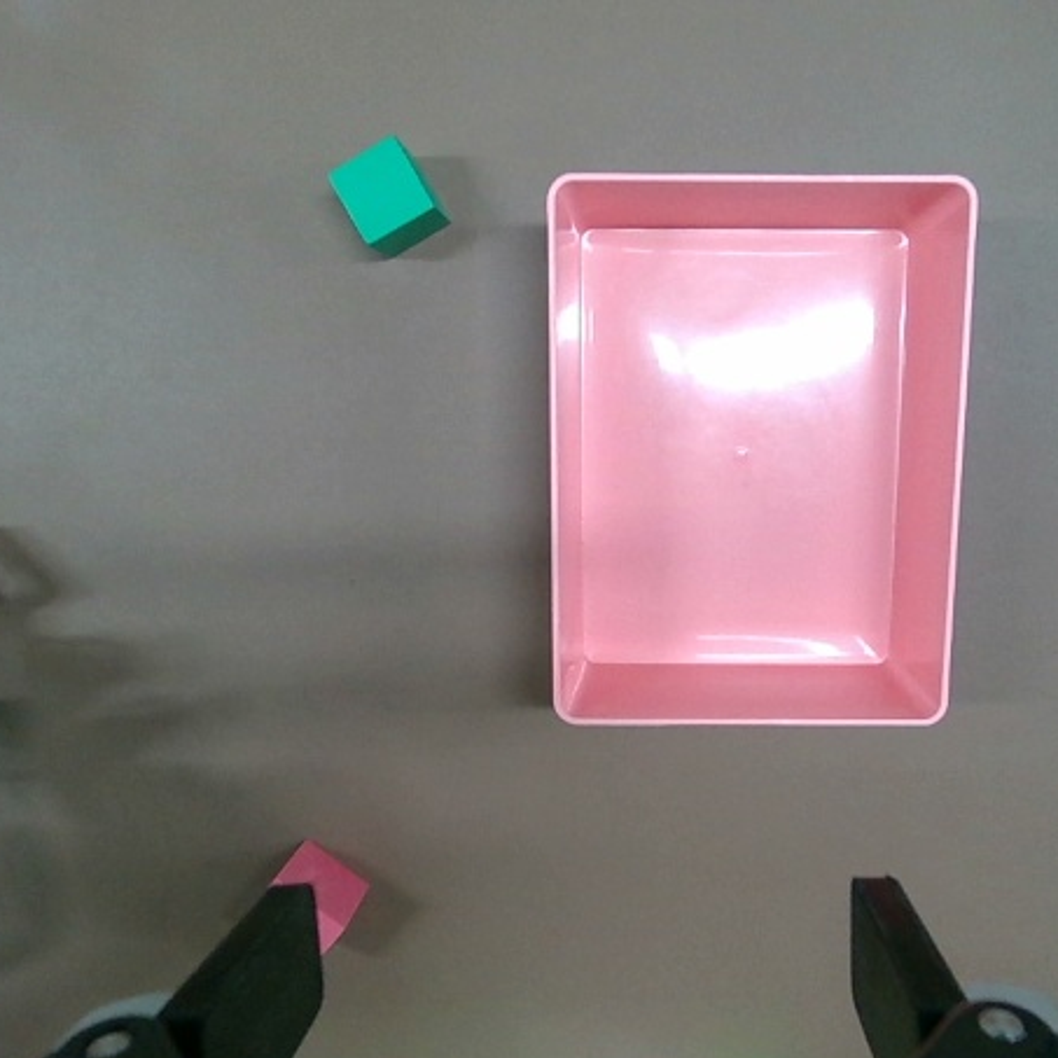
Would you advise leaving a bigger empty area for the pink tray at (762,328) than for the green cube at (393,209) on a desk?
1: yes
2: no
1
If a camera held a short fixed distance away must tile images to capture a whole object, which of the green cube at (393,209) or the pink tray at (762,328) would need fewer tiles?
1: the green cube
2: the pink tray
1
